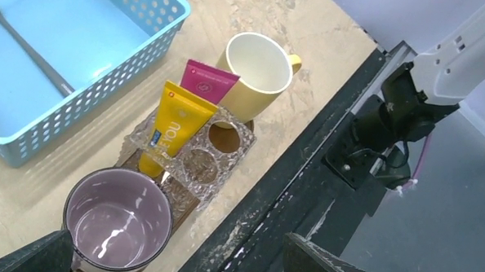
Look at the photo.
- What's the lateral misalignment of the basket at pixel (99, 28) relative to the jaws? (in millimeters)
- That's 125 millimeters to the left.
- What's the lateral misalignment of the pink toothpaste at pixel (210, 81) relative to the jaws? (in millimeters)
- That's 21 millimeters to the right.
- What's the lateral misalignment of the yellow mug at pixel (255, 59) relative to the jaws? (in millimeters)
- That's 80 millimeters to the right.
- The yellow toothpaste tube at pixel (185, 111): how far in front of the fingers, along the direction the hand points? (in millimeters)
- 155 millimeters more.
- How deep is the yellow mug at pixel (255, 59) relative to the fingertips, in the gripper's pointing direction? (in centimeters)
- About 30.9 centimeters, forward only.
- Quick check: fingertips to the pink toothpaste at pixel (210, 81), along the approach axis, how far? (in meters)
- Something like 0.185 meters.
